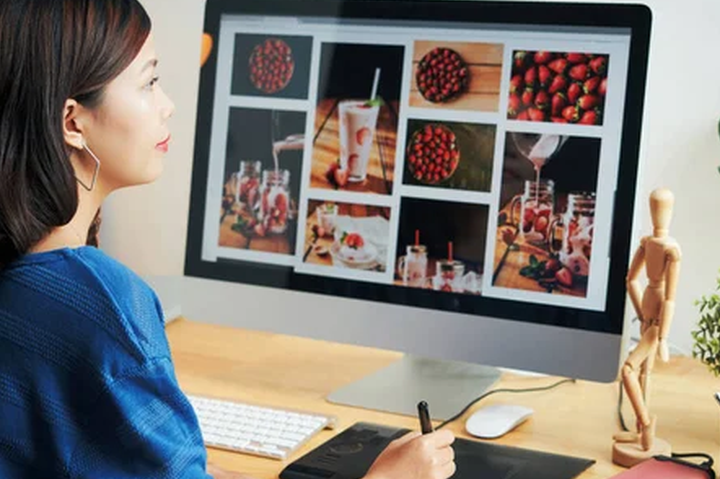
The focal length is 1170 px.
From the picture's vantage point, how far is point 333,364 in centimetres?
167

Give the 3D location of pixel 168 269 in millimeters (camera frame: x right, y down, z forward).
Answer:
(-362, 57, 2224)

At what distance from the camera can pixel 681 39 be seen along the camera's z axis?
175 cm

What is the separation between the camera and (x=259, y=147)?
156 centimetres

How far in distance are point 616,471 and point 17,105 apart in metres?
0.73

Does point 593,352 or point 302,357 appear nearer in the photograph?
point 593,352

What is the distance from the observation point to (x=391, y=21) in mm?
1477

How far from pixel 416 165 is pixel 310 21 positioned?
238mm

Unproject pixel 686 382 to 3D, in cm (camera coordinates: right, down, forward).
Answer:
(44, 19, 158)

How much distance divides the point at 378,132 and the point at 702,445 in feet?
1.80

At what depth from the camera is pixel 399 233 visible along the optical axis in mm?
1486

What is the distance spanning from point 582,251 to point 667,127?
486 mm

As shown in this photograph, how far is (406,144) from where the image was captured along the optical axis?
147cm

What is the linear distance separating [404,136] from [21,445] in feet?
2.20

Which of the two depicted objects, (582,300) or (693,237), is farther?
(693,237)

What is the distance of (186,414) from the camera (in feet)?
3.28

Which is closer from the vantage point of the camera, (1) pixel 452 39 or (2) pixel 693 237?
(1) pixel 452 39

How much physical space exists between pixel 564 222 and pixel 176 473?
2.00 feet

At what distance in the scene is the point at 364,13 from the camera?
1.49m

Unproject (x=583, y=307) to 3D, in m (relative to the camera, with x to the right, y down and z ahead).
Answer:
(0.26, 0.08, 1.38)

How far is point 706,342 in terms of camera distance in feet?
4.46
